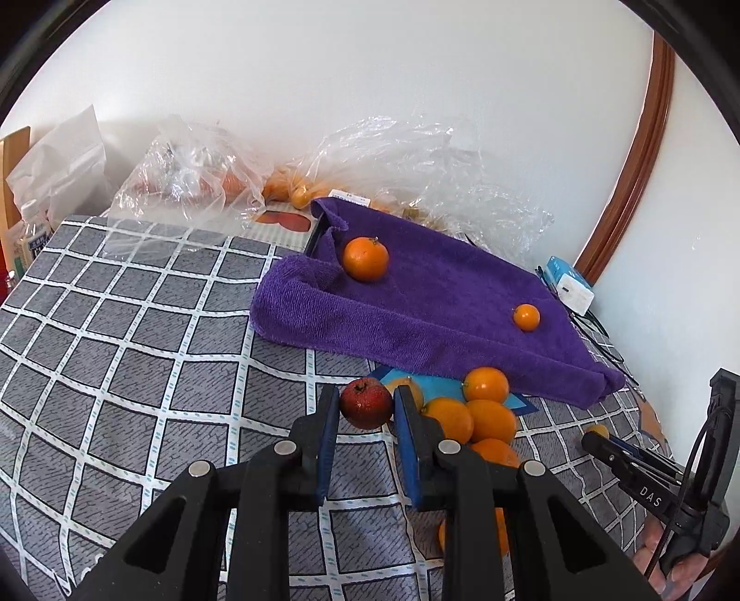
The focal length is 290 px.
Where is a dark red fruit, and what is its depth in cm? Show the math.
Pixel: (366, 403)
Endpoints: (353, 380), (379, 427)
Size in the image = sqrt((379 - 353)^2 + (427 - 380)^2) = 54 px
Actual size ≈ 2.2 cm
Depth = focal length * actual size / size in the image = 290 * 2.2 / 54 = 11.8 cm
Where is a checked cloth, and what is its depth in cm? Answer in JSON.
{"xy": [138, 347], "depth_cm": 13.3}
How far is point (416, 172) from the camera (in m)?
0.401
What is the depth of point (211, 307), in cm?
17.9
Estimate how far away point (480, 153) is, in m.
0.418
